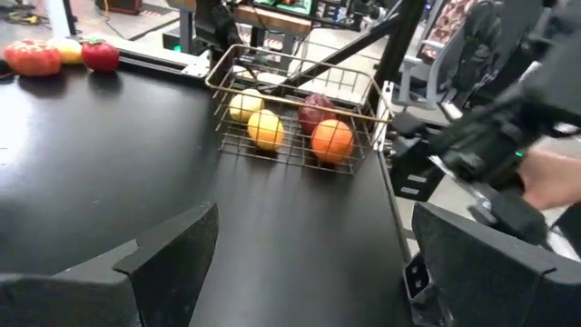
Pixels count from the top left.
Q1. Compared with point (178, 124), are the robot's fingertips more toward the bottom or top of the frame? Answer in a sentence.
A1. The robot's fingertips are closer to the bottom edge than point (178, 124).

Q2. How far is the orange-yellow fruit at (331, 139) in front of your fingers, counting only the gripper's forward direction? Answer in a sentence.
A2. Counting only the direction the gripper points, the orange-yellow fruit at (331, 139) is ahead of the jaw tips by 14.5 in.

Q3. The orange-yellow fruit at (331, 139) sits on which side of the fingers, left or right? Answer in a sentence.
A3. With respect to the fingers, the orange-yellow fruit at (331, 139) is located on the right.

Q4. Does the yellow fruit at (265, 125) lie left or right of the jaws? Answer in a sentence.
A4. The yellow fruit at (265, 125) is positioned to the gripper's left.

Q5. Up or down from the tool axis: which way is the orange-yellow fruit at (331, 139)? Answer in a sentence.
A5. For pointing at the orange-yellow fruit at (331, 139), the required vertical shift in the tool frame is down.

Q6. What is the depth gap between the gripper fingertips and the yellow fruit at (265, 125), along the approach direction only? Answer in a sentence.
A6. Along where the gripper points, the separation between its tips and the yellow fruit at (265, 125) is 15.2 in.

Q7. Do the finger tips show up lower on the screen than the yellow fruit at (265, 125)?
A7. Yes.

